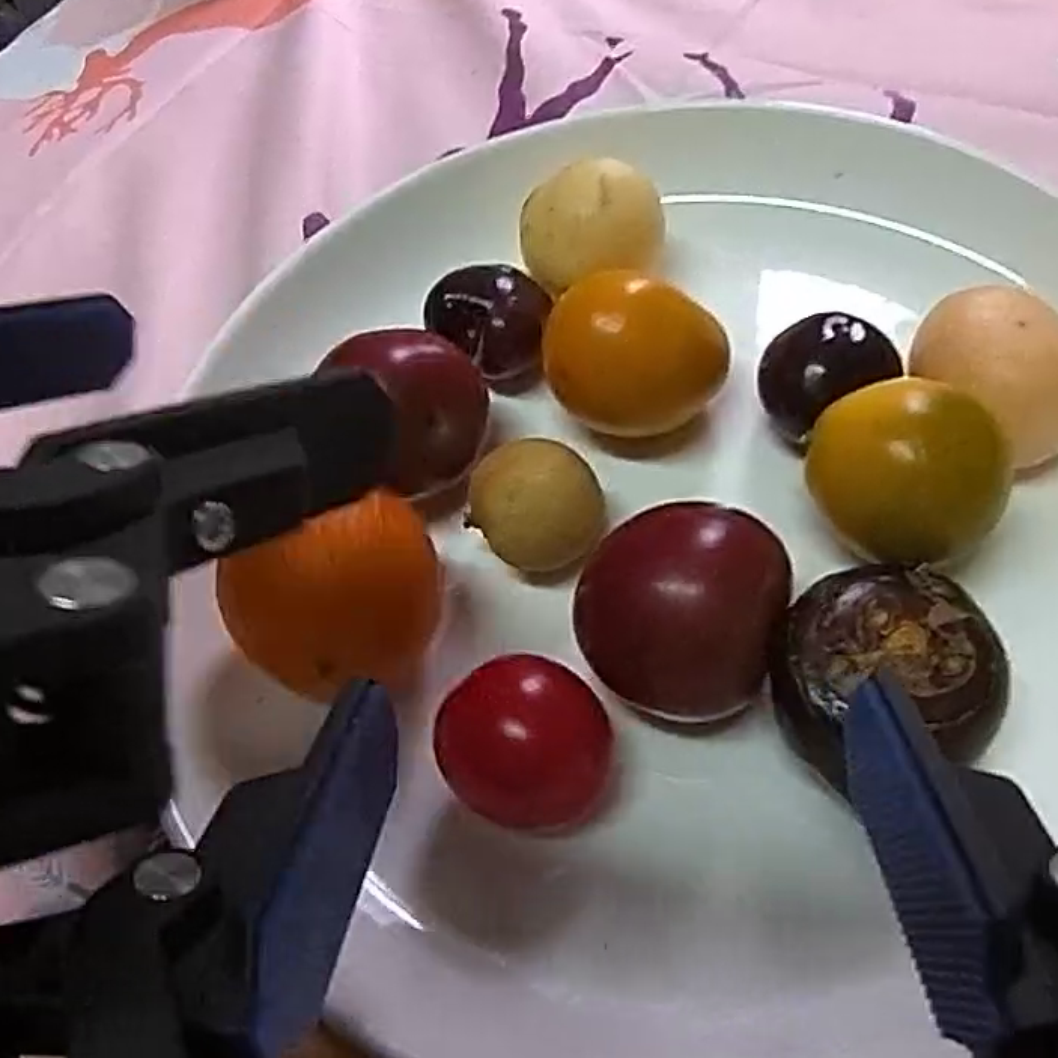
If pixel rows were numbered from the bottom of the photo upward, which of the red tomato at (518,735) or the pale beige round fruit at (995,340) would sit on a lower-numbered row?
=> the red tomato
Sharing only one half of the picture, left or right, which half would mostly leave out the white oval plate at (694,972)?
=> left
So that the arms' paths don't cross, which object should the right-hand arm in the image handle, the red tomato at (518,735) or the large orange at (334,599)?
=> the red tomato
If the pale beige round fruit at (995,340) were knocked straight sideways toward the closer of the photo's left and right edges, which edge would it head for, left or right?
=> right
Suppose the large orange at (334,599) is dragged straight away from the pale beige round fruit at (995,340). Which way does it move in the camera's view, right or left?
=> left
